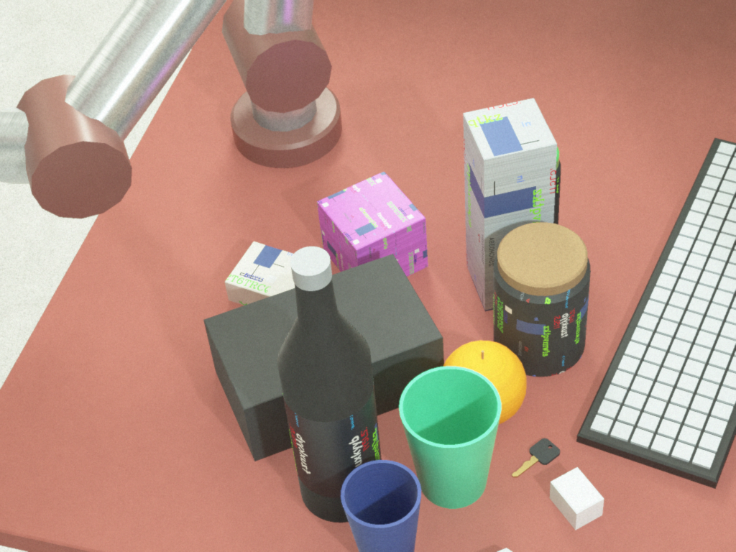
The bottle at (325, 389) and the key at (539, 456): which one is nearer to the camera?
The bottle.
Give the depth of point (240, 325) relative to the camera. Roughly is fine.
Around 130 cm.
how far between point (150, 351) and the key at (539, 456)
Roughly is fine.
Around 40 cm.
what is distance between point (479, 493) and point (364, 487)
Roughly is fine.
Around 12 cm.
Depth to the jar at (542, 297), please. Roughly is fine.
Around 125 cm.
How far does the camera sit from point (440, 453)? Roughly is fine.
Around 117 cm.
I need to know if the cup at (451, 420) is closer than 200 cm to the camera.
Yes.
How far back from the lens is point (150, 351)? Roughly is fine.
Around 139 cm.
